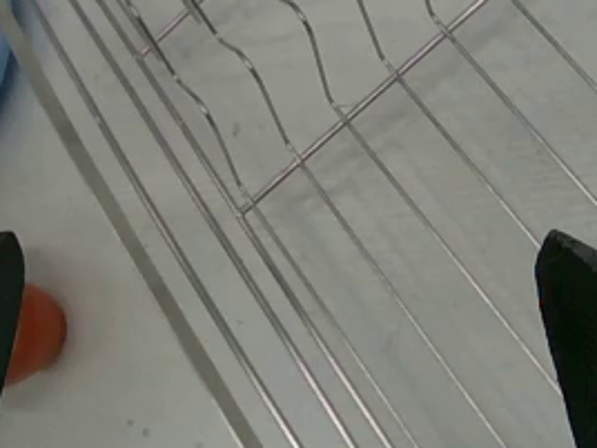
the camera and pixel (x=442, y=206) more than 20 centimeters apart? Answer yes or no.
yes
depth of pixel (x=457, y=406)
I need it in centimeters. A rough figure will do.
about 39 centimeters
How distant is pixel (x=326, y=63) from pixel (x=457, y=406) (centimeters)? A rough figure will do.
about 17 centimeters
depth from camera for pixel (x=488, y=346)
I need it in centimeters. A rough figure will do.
about 38 centimeters
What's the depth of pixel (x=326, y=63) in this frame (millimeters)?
about 432 millimeters
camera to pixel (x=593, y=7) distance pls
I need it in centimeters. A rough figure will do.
about 38 centimeters
